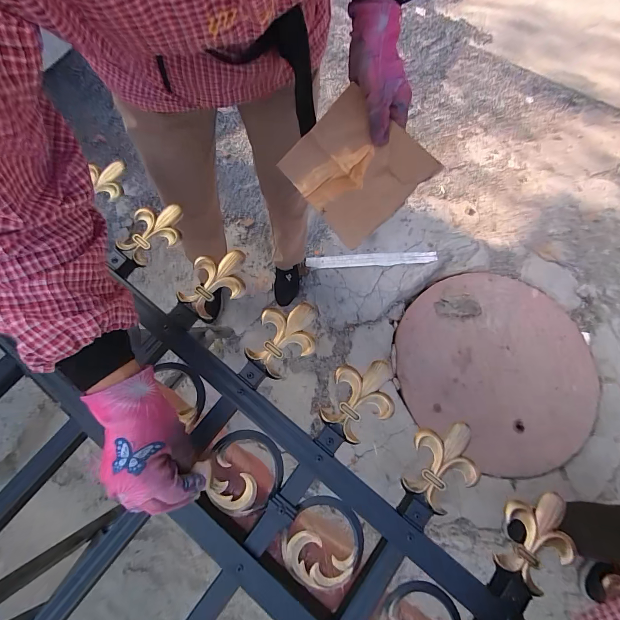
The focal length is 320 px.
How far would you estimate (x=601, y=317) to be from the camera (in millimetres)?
1097

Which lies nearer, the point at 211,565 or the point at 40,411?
the point at 211,565

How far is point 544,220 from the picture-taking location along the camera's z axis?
1229 millimetres

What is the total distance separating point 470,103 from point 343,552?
1643 millimetres

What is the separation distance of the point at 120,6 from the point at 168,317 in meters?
0.322

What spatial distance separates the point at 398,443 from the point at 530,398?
45.6cm

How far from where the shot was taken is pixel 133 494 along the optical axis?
0.912ft

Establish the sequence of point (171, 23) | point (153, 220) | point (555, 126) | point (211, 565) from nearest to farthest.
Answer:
1. point (171, 23)
2. point (153, 220)
3. point (211, 565)
4. point (555, 126)

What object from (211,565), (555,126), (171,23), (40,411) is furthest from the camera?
(555,126)

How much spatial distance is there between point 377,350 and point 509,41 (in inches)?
64.28

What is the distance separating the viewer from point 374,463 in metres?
0.977

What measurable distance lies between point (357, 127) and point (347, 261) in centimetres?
74.8

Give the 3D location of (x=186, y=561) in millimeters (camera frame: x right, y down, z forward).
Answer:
(-348, 709, 892)

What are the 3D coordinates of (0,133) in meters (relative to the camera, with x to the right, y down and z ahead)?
(-0.200, -0.114, 0.205)

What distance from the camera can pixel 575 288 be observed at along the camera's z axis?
111.0 centimetres

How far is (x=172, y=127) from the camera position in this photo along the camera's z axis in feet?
1.768

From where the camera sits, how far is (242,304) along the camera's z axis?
110.8 centimetres

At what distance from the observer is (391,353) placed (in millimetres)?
1066

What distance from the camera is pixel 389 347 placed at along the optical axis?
1.071 metres

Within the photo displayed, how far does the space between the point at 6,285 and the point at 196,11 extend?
0.263 metres

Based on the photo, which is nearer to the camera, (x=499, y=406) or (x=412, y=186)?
(x=412, y=186)

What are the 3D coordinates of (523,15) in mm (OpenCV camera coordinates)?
(1010, -1395, 1498)

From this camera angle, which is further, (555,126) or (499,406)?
(555,126)
